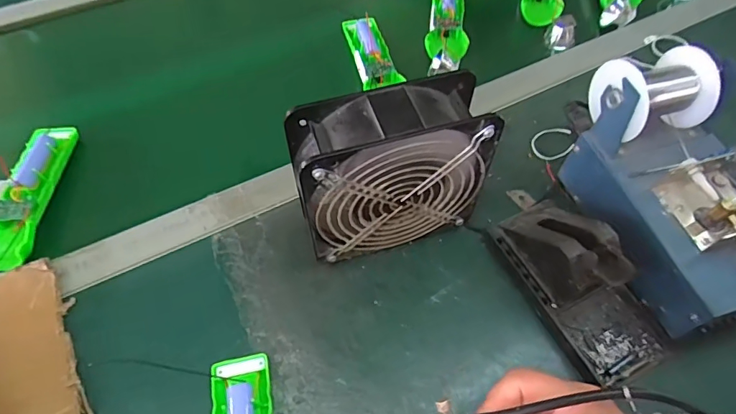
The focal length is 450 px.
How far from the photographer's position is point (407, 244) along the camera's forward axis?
1.388ft

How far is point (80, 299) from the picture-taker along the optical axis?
39.3cm

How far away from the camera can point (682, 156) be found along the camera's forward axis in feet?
1.251

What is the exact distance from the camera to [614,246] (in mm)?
343

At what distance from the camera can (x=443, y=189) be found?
0.362m

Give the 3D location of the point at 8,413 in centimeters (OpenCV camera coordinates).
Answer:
(-26.7, 15.3, 33.6)

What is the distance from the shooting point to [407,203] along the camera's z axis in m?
0.365

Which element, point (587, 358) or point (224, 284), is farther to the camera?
point (224, 284)

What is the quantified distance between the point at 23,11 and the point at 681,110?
0.835 metres

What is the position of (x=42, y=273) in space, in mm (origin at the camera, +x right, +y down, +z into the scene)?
(-281, 58, 392)

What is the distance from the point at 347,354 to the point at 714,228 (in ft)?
0.997

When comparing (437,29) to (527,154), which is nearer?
(527,154)

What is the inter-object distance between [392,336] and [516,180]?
0.210 m

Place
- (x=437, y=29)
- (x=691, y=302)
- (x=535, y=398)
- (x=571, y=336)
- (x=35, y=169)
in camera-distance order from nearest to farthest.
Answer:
(x=535, y=398), (x=691, y=302), (x=571, y=336), (x=35, y=169), (x=437, y=29)

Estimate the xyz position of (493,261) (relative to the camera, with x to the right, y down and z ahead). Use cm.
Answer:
(11.5, 5.0, 41.6)

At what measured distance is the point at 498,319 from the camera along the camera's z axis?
15.28 inches

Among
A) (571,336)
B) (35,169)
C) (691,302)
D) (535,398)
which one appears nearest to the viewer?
(535,398)

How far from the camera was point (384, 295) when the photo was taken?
1.304ft

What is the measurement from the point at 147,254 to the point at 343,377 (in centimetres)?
21.4

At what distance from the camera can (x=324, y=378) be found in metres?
0.359

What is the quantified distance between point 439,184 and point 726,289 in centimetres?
21.4

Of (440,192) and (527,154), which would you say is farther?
(527,154)

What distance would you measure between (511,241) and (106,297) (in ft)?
1.173
